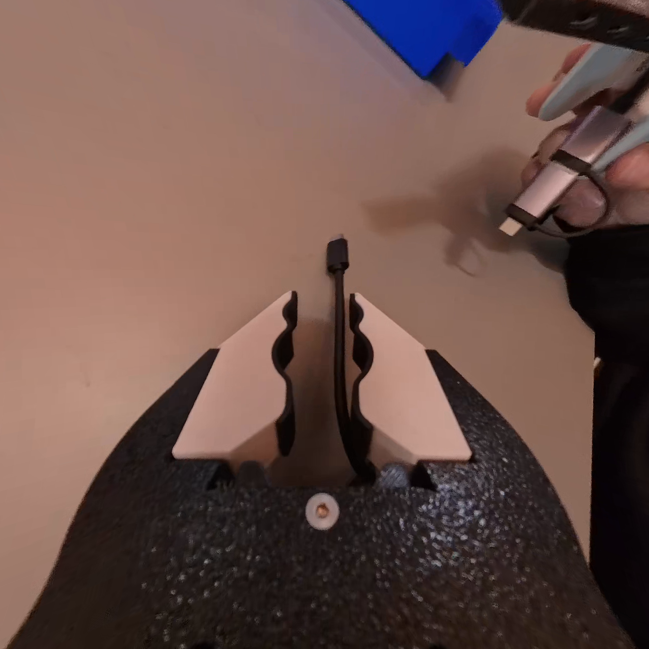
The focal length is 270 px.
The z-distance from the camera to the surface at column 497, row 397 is 205 mm.
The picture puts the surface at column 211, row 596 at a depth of 41 mm.
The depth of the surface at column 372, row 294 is 177 mm.
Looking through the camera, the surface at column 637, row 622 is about 227 mm away.
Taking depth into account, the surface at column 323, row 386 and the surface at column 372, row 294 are 67 mm apart.
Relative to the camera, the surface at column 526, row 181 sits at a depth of 191 mm.
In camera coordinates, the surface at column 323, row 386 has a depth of 155 mm.
